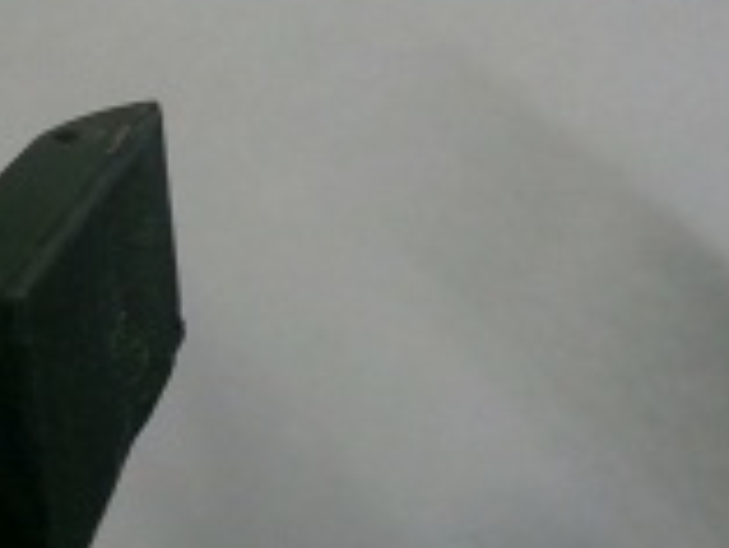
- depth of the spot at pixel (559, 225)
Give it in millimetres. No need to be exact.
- About 141 mm
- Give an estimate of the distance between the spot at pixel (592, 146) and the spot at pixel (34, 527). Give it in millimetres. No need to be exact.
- About 94 mm
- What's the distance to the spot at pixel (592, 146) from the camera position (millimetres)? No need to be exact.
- About 143 mm
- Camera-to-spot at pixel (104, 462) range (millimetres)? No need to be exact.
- About 88 mm
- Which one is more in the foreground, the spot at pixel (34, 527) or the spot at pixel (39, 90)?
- The spot at pixel (34, 527)
